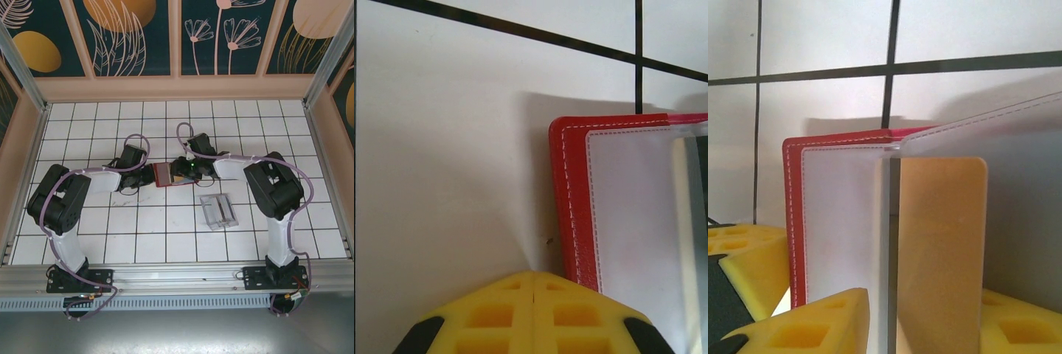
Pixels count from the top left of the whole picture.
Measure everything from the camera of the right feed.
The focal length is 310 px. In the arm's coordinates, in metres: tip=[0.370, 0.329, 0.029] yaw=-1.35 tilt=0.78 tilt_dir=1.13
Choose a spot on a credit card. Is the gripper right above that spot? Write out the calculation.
Credit card: at (939, 256)
Spot straight below the gripper: (913, 302)
Error right in the picture ≈ 0.018 m
Error up in the picture ≈ 0.019 m
Picture right, in the arm's axes = (cos(yaw), sin(yaw)) = (cos(-1.35), sin(-1.35)) = (0.219, -0.976)
Picture up, in the arm's axes = (-sin(yaw), cos(yaw)) = (0.976, 0.219)
Move = error right × picture right + error up × picture up = 0.018 × (0.219, -0.976) + 0.019 × (0.976, 0.219) = (0.022, -0.013) m
Goal = tip + move = (0.370, 0.329) + (0.022, -0.013) = (0.392, 0.316) m
Length of the move = √(0.022² + (-0.013)²) = 0.026 m
Lined up (within 0.02 m)? 0.026 ≥ 0.02, so no
